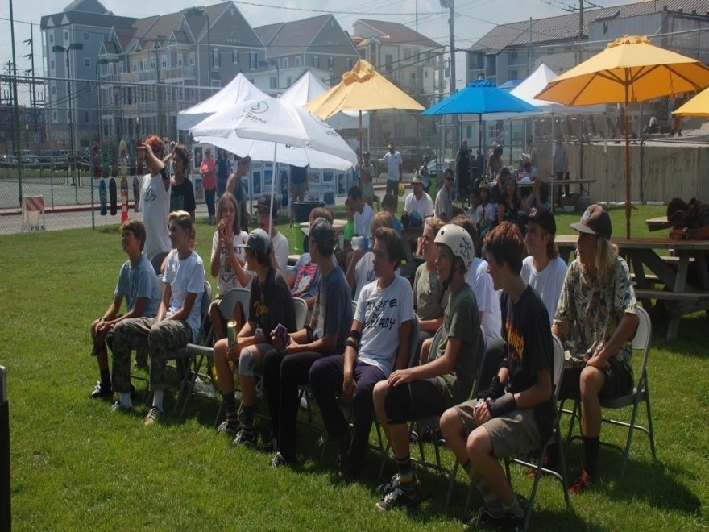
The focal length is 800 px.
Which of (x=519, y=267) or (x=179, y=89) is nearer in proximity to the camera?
(x=519, y=267)

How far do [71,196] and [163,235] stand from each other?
1831cm

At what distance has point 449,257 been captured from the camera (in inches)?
184

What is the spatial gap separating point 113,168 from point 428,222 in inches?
823

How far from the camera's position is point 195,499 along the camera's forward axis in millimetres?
4734

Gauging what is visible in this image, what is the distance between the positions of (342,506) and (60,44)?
82.2 meters

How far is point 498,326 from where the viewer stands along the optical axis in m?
5.57

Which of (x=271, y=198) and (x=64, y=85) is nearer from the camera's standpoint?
(x=271, y=198)

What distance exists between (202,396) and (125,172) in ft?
53.4

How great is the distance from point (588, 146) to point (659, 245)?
17.1 m

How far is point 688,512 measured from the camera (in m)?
4.48

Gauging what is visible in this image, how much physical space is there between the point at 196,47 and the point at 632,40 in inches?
2385

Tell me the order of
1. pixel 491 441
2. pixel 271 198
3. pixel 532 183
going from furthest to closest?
pixel 532 183
pixel 271 198
pixel 491 441

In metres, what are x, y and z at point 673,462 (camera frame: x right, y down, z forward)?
(2.06, 1.27, 5.15)

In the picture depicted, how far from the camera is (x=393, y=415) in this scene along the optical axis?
4582 millimetres

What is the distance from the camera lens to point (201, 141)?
1040cm

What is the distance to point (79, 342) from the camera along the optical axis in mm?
8445

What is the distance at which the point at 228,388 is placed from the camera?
586 centimetres

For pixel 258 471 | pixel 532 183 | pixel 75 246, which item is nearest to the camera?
pixel 258 471

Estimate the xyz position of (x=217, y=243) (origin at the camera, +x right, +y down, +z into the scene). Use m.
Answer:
(-1.25, -0.20, 7.33)

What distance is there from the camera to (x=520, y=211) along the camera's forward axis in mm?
12438

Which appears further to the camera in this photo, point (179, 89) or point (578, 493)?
point (179, 89)

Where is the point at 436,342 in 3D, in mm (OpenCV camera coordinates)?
(496, 467, 4844)
